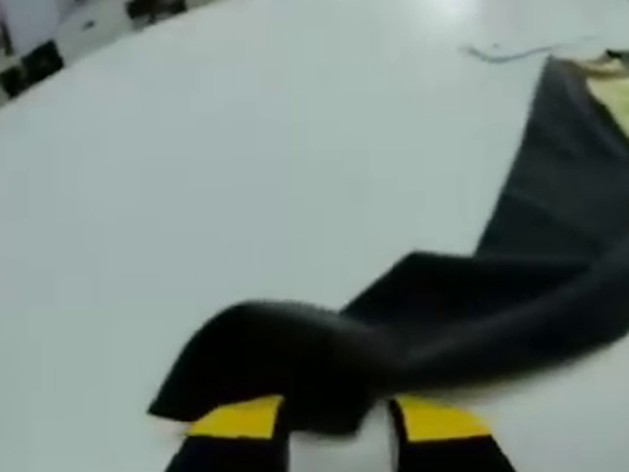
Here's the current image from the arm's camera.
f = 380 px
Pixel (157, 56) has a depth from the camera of 47.6 cm.
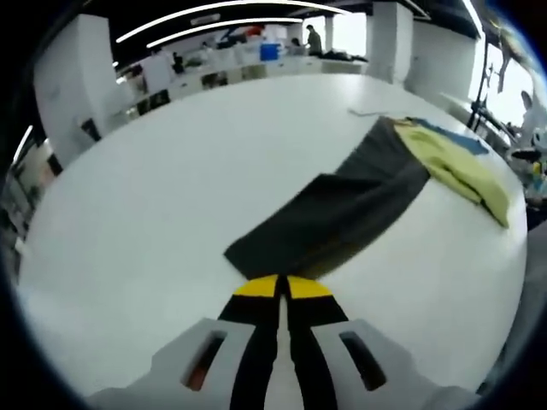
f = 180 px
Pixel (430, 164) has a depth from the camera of 24.3 cm.
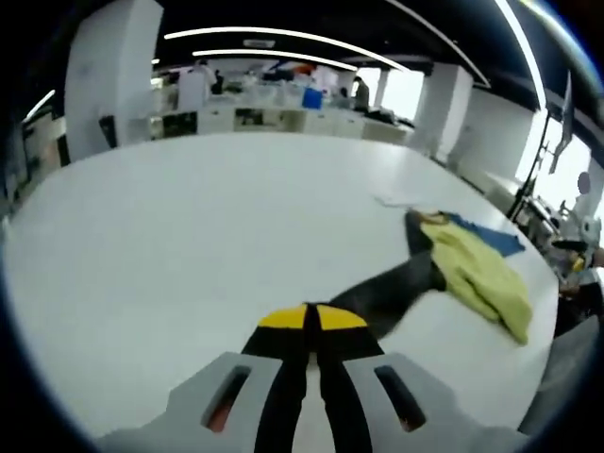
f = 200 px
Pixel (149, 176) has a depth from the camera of 39.7 cm.
